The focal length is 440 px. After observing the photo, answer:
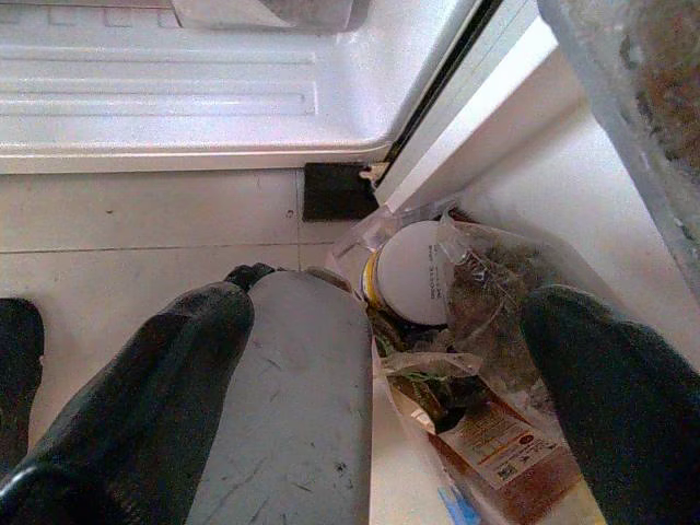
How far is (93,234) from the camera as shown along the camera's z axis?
0.47 metres

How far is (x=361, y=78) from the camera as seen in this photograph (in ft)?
1.34

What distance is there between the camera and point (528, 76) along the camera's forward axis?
5.64 inches

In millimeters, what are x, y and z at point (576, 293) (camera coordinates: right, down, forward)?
(47, 7, 92)

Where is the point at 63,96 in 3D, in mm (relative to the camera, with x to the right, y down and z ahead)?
(-264, -149, 409)

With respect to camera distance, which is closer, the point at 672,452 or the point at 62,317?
the point at 672,452

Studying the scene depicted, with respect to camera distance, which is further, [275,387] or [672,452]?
[275,387]

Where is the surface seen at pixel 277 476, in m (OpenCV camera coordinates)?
(-0.016, 0.048, 0.098)

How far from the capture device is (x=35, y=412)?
46.7 centimetres

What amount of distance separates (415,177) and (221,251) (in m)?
0.29

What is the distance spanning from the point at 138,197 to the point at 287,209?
0.16 metres

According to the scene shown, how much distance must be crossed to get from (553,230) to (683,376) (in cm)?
18.4

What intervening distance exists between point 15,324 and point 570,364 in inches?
20.81

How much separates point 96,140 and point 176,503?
0.46m

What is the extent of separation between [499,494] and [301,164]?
352 millimetres

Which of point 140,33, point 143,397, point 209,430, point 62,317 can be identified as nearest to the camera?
point 143,397

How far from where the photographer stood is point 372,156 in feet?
1.44

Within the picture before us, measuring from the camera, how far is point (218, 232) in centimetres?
48.2

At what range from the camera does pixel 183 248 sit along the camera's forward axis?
0.48 m

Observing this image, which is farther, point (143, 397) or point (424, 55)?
point (424, 55)

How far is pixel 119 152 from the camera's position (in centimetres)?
44.5

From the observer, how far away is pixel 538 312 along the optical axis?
0.319 ft

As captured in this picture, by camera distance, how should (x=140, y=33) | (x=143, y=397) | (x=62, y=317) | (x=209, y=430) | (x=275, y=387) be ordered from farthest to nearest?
(x=62, y=317)
(x=140, y=33)
(x=275, y=387)
(x=209, y=430)
(x=143, y=397)
